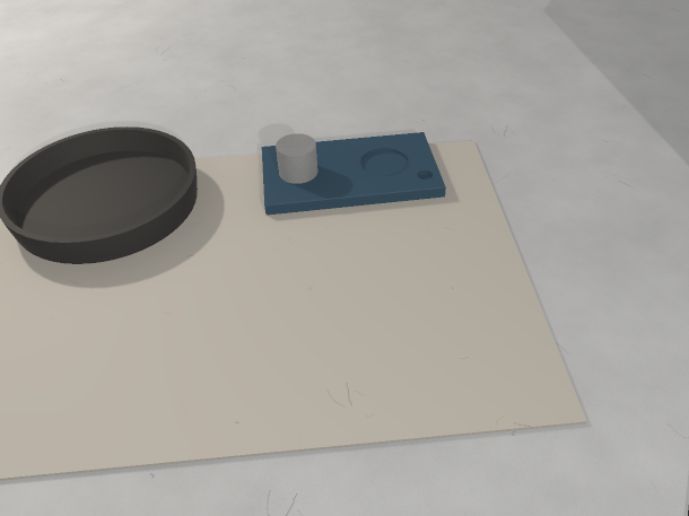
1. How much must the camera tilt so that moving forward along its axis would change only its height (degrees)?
46°
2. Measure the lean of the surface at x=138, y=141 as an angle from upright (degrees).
8°
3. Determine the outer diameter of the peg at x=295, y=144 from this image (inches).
1 in
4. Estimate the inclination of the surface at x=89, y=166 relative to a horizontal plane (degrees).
0°
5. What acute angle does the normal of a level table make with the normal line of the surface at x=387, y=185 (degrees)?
0°
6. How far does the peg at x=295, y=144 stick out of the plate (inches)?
1 in
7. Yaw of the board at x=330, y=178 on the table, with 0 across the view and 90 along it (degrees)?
7°
